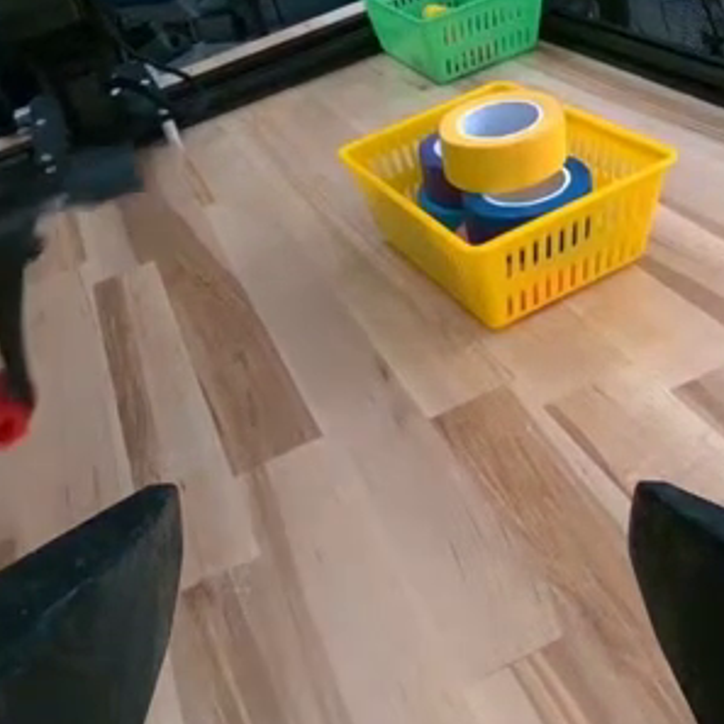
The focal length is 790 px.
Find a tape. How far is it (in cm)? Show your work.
Position in the image: (505, 130)
Edge pixels: (443, 148), (565, 135)
Apparent size = sqrt((565 - 443)^2 + (148 - 135)^2) = 123 px
Physical size ≈ 5.6 cm
Depth = focal length * physical size / apparent size = 790 * 5.6 / 123 = 36.0 cm
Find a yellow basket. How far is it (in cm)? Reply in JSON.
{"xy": [510, 276], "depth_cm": 35.6}
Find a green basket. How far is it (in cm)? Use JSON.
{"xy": [461, 49], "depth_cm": 61.9}
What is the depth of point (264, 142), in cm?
63.6
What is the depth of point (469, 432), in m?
0.334
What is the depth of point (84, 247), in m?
0.573
